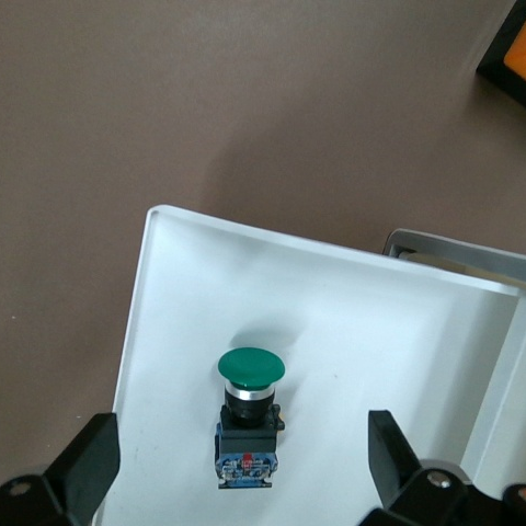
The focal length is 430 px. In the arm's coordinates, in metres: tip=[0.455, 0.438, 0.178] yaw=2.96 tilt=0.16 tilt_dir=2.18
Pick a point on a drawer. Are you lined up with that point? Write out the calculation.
Drawer: pixel (141, 318)
Going straight down, the gripper lands at: (233, 328)
Error right in the picture ~ -0.053 m
Error up in the picture ~ 0.011 m
Picture right, in the arm's axes = (cos(yaw), sin(yaw)) = (cos(2.96), sin(2.96)) = (-0.984, 0.181)
Picture up, in the arm's axes = (-sin(yaw), cos(yaw)) = (-0.181, -0.984)
Move = error right * picture right + error up * picture up = -0.053 * (-0.984, 0.181) + 0.011 * (-0.181, -0.984) = (0.050, -0.020) m
Goal = tip + move = (0.455, 0.438) + (0.050, -0.020) = (0.505, 0.418) m
Length of the move = sqrt(0.050**2 + (-0.020)**2) = 0.054 m
Lined up (within 0.02 m)? 0.054 >= 0.02, so no
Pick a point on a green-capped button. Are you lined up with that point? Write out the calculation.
Green-capped button: pixel (250, 369)
Going straight down, the gripper lands at: (233, 328)
Error right in the picture ~ 0.008 m
Error up in the picture ~ -0.015 m
Picture right, in the arm's axes = (cos(yaw), sin(yaw)) = (cos(2.96), sin(2.96)) = (-0.984, 0.181)
Picture up, in the arm's axes = (-sin(yaw), cos(yaw)) = (-0.181, -0.984)
Move = error right * picture right + error up * picture up = 0.008 * (-0.984, 0.181) + (-0.015) * (-0.181, -0.984) = (-0.005, 0.016) m
Goal = tip + move = (0.455, 0.438) + (-0.005, 0.016) = (0.450, 0.454) m
Length of the move = sqrt((-0.005)**2 + 0.016**2) = 0.017 m
Lined up (within 0.02 m)? 0.017 < 0.02, so yes
